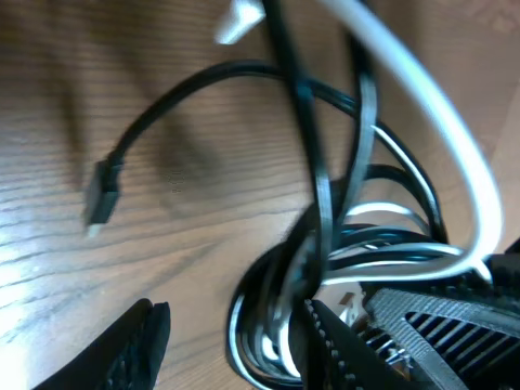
The remaining forward travel before the fingers are even with the small plug is 77 mm.
Lining the jaws up with the small plug requires a translation of 58 mm left and 2 mm up.
